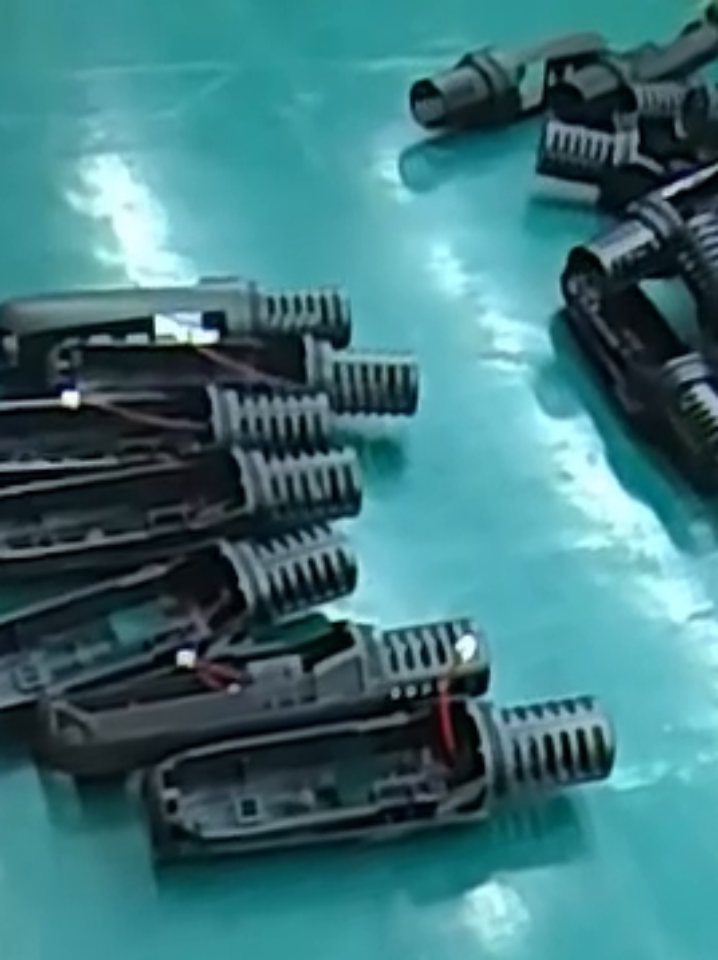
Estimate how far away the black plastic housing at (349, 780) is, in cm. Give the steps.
Edge pixels: (148, 821), (614, 732)
Physical size: about 12.5 cm
Size in pixels = sqrt((614 - 148)^2 + (821 - 732)^2) = 474 px
Focal length: about 1660 px
Depth = focal length * physical size / size in pixels = 1660 * 12.5 / 474 = 43.8 cm
